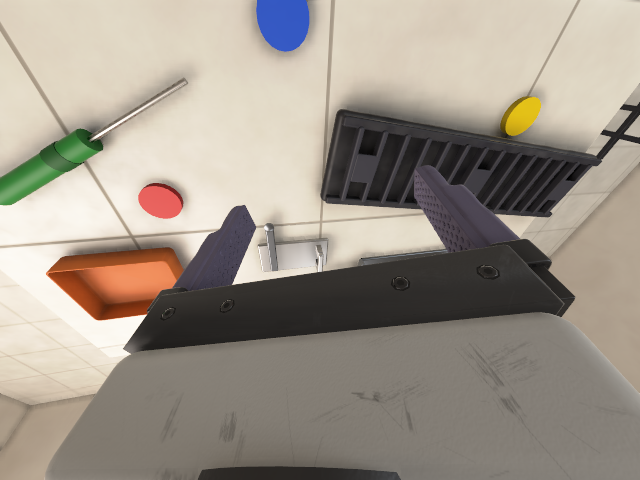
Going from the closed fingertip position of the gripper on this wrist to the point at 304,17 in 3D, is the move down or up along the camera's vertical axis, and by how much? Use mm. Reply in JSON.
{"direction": "up", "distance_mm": 196}

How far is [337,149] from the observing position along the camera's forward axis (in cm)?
30.4

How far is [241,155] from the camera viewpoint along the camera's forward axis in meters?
0.30

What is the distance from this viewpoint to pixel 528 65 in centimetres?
30.2

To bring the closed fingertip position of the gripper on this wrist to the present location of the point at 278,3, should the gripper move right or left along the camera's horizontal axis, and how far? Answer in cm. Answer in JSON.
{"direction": "left", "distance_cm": 4.5}

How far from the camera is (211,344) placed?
60mm

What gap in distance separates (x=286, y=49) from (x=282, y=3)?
0.03 meters

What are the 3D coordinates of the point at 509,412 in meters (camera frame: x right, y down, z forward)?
(0.029, 0.027, 0.035)

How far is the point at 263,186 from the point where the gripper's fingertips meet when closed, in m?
0.21

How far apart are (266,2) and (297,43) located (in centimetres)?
4.0

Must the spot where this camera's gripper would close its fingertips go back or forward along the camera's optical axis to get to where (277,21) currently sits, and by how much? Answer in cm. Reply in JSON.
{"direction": "forward", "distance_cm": 7.2}

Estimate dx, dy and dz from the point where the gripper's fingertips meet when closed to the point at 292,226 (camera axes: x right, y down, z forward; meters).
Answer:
(-0.053, 0.003, 0.245)

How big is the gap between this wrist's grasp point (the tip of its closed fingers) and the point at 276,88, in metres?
0.20

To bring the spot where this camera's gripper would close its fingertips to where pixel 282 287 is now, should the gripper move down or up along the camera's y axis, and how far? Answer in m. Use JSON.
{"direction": "down", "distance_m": 0.041}

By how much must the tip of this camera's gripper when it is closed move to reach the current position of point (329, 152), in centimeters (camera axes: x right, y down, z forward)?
(0.8, -9.5, 16.2)

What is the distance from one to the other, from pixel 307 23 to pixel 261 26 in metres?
0.05

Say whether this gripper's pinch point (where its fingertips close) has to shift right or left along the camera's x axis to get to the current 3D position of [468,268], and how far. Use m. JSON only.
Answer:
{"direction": "right", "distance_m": 0.033}

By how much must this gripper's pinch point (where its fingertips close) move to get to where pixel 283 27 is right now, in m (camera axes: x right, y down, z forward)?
(-0.042, -0.187, 0.076)

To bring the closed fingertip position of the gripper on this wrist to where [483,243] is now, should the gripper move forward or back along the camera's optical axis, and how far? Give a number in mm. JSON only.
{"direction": "back", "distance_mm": 72}

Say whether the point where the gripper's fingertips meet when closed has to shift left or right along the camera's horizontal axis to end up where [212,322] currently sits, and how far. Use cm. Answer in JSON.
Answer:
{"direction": "left", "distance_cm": 3.6}
